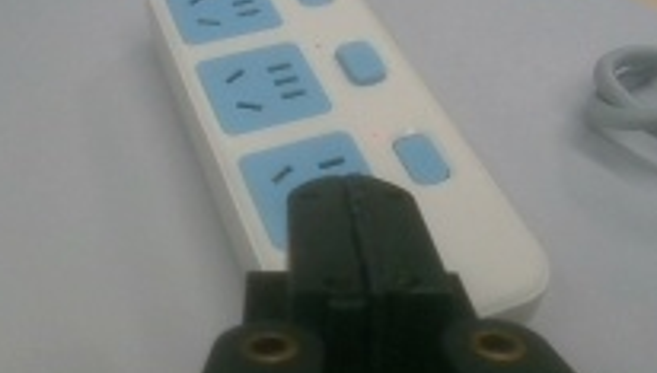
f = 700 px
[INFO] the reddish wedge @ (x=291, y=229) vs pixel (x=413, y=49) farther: Not in this picture.
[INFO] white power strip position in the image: (x=310, y=94)
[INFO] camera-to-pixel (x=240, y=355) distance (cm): 7.0
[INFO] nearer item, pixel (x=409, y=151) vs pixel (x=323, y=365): pixel (x=323, y=365)
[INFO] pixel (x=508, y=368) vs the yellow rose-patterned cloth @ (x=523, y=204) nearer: Not in this picture.
